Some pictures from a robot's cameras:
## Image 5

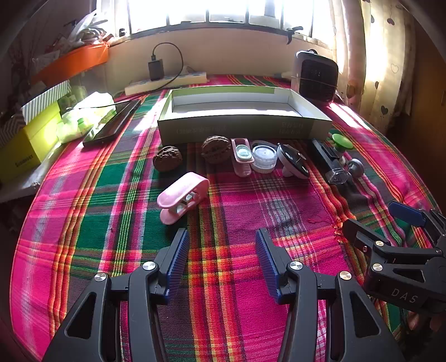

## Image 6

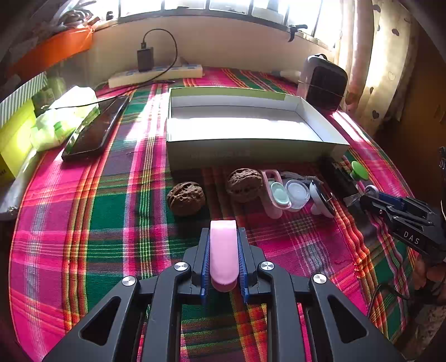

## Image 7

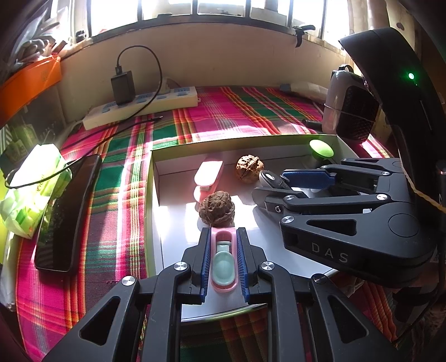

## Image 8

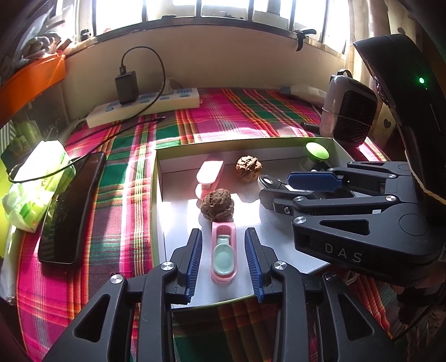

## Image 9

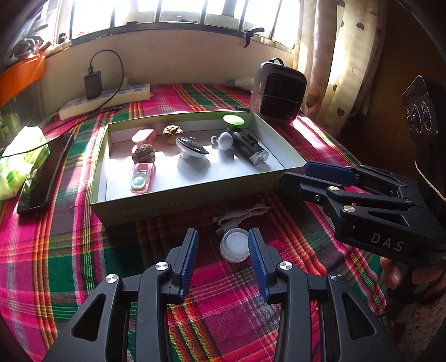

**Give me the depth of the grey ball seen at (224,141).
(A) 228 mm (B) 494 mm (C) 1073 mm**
(A) 228 mm

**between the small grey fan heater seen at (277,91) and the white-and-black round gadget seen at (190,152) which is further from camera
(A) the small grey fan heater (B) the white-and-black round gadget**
(A) the small grey fan heater

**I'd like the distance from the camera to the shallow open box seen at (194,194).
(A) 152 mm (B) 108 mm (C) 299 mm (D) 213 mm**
(A) 152 mm

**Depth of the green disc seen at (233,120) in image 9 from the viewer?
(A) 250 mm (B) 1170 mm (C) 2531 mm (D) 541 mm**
(A) 250 mm

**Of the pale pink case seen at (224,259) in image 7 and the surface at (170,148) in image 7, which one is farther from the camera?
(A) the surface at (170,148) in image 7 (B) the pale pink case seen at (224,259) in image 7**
(A) the surface at (170,148) in image 7

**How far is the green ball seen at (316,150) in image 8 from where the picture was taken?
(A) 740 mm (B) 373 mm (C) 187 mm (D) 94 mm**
(C) 187 mm

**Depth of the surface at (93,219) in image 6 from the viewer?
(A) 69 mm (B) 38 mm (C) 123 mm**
(C) 123 mm

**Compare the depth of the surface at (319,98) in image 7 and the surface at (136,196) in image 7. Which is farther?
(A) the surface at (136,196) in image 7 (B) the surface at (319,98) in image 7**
(B) the surface at (319,98) in image 7

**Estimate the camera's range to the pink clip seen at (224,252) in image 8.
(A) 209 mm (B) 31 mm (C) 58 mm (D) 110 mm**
(D) 110 mm

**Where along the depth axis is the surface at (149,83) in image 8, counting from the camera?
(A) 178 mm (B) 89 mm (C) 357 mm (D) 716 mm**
(C) 357 mm

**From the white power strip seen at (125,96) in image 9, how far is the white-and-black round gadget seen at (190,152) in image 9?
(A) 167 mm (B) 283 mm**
(B) 283 mm

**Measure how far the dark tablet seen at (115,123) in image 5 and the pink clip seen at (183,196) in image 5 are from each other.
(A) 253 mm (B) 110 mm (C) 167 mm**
(A) 253 mm

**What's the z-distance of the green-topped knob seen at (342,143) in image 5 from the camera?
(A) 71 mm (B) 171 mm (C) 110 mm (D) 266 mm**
(B) 171 mm

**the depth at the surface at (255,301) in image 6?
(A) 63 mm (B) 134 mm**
(A) 63 mm

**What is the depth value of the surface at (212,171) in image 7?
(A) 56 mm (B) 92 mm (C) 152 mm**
(C) 152 mm

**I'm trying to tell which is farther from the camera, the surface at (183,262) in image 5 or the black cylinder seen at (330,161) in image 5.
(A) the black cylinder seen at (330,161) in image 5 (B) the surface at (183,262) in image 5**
(A) the black cylinder seen at (330,161) in image 5

